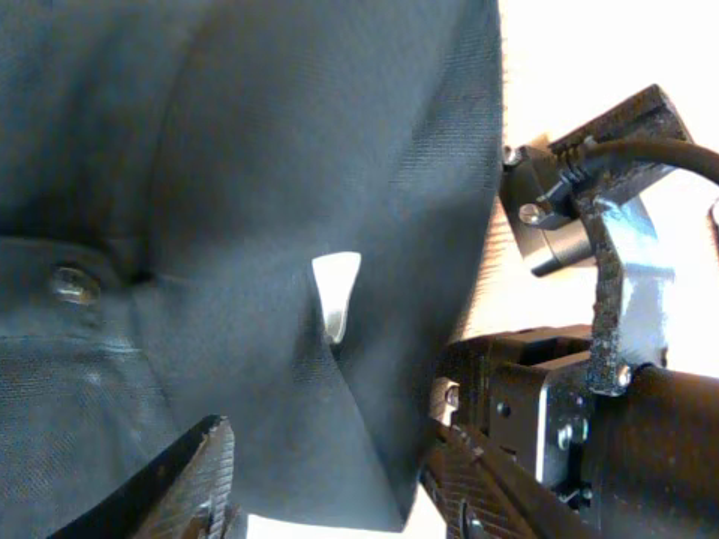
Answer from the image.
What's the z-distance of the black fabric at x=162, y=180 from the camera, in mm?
Around 168 millimeters
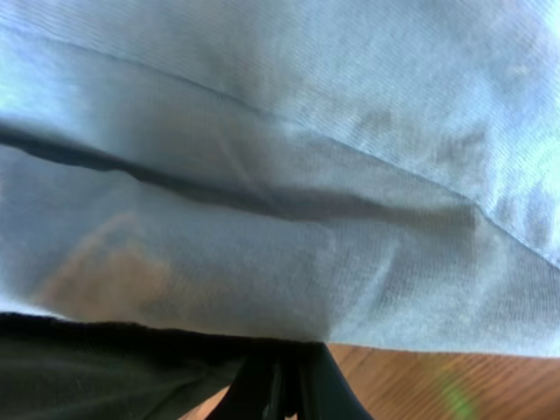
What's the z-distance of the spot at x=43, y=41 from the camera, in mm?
Around 81 millimeters
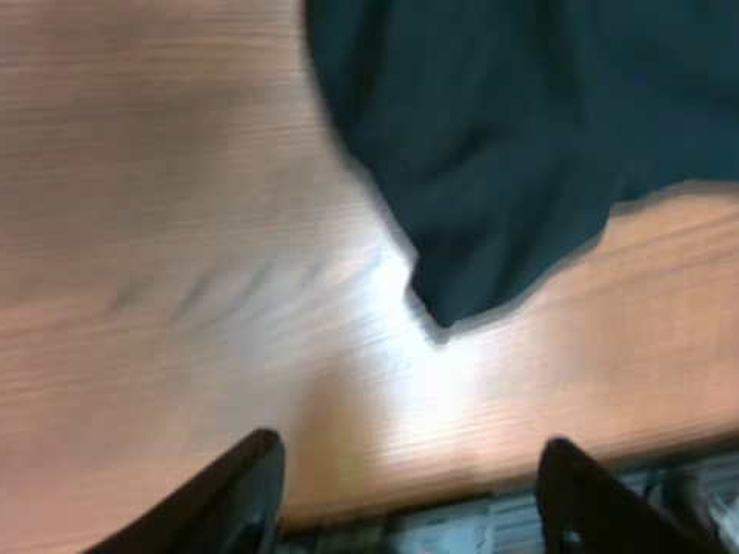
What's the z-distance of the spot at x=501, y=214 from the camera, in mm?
Around 284 millimeters
